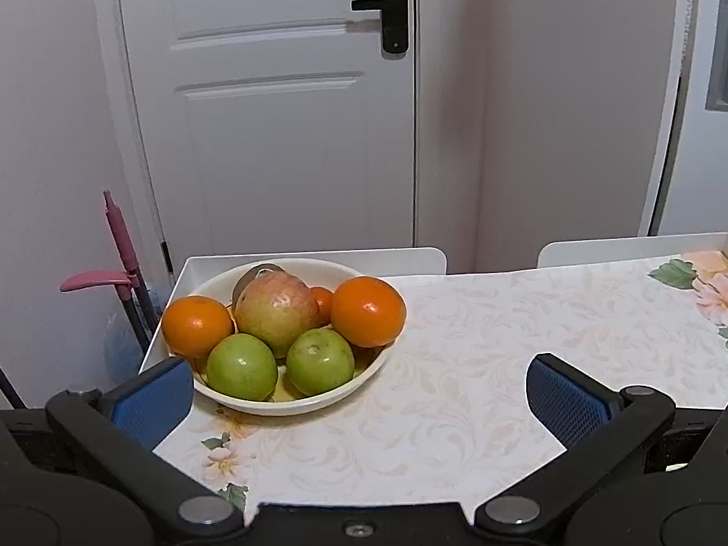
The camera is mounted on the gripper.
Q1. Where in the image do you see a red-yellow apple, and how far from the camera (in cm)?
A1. (277, 312), 41.0 cm

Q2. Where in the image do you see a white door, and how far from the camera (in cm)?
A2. (263, 39), 124.9 cm

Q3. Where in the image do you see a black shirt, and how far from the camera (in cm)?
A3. I'd need a view that shows the black shirt, and this one doesn't.

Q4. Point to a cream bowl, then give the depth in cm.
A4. (298, 399), 40.8 cm

